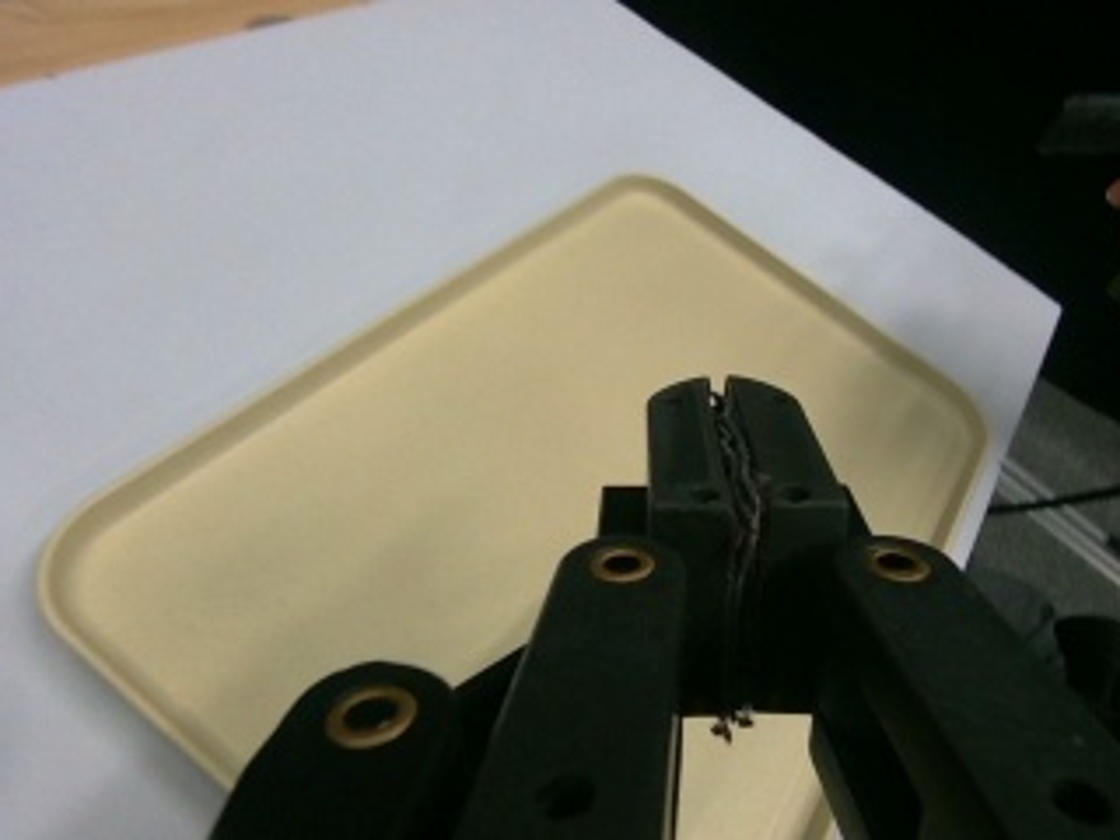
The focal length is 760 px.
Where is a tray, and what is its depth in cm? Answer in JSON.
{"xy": [348, 533], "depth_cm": 28.0}
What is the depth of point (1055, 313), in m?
0.554
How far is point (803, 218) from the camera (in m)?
0.519
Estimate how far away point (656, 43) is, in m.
0.607
